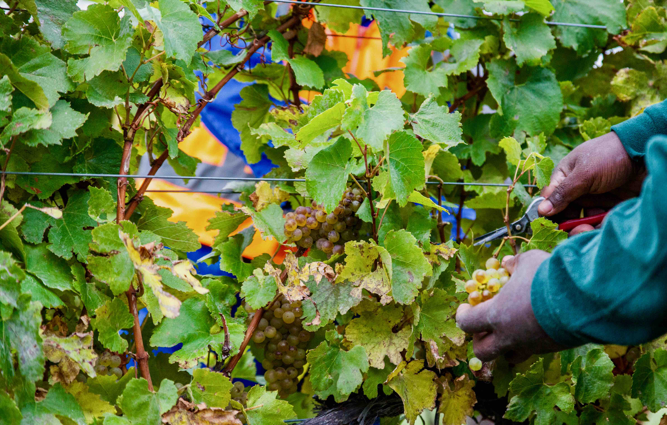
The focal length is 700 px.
> How far from the camera would you say the vine leaf @ (195,334) is? Answer in a sentence.
The camera is 0.835 meters from the vine leaf @ (195,334).
> Is the spot at (35,55) nearer to the point the photo was taken from than the pruning shears @ (531,216)? Yes or no?
yes
> I'd like the distance from the camera to the red shear handle @ (581,221). Answer in a sentence.
The depth is 0.882 meters.
> For this image, determine the depth of the green grape cluster @ (282,344). Tell me briefly.
Estimated at 0.912 meters.
